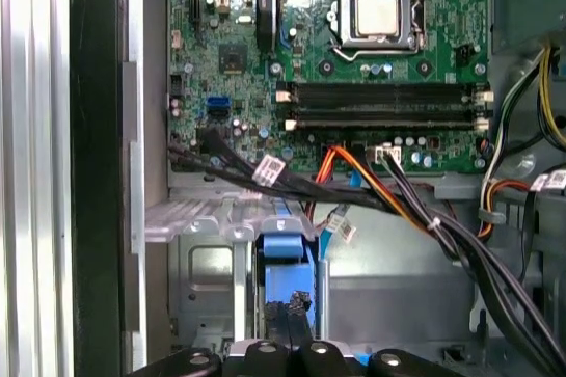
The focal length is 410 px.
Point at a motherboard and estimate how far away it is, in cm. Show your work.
Location: (328, 23)
Opposite edges: (169, 38), (487, 38)
Apparent size = 487 − 169 = 318 px
Actual size ≈ 24.4 cm
Distance = focal length × actual size / apparent size = 410 × 24.4 / 318 = 31.5 cm
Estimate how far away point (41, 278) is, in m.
0.333
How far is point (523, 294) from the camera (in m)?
0.236
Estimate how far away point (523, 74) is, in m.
0.315
